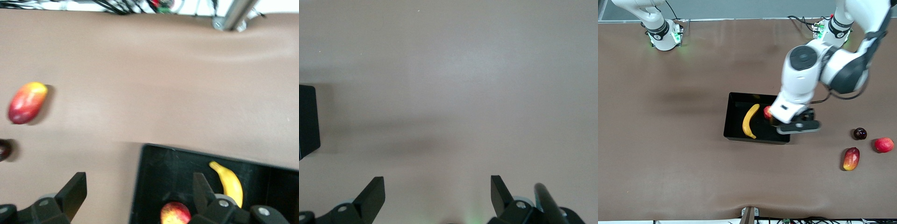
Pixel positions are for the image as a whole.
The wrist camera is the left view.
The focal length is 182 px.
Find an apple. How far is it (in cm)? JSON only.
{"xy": [175, 213], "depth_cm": 38.0}
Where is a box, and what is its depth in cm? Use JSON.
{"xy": [159, 177], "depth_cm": 44.9}
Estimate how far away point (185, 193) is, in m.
0.442
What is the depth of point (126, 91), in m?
0.474
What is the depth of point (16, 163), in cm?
48.1
